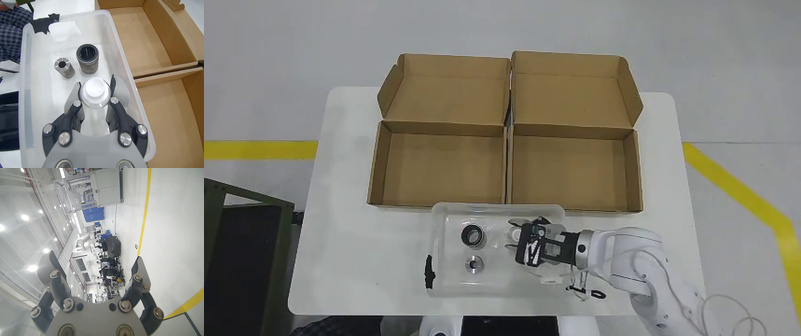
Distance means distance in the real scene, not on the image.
How far is the spot at (69, 123) located from the spot at (153, 106)?
=> 23.4 cm or so.
Which is closer to the camera if you compare the spot at (69, 123) and the spot at (76, 72)?
=> The spot at (69, 123).
I'd like to know which is nearer the camera: the spot at (153, 106) or the smaller steel bushing at (64, 68).
=> The smaller steel bushing at (64, 68) is the nearer one.
In this picture, how far from the camera is the spot at (58, 81)?
=> It's about 23.3 cm away.
What is the distance between the spot at (76, 72) and the smaller steel bushing at (64, 68), measured point to point?
=> 5.3 cm
Work out how far the spot at (163, 94) is from the camera's viewpoint.
=> The spot at (163, 94) sits about 23.7 cm away.
What is the direct line distance between the spot at (101, 128) and the spot at (48, 106)?
=> About 15.3 cm, straight-line.
Give me the depth of the spot at (48, 106).
=> It's about 21.3 cm away.
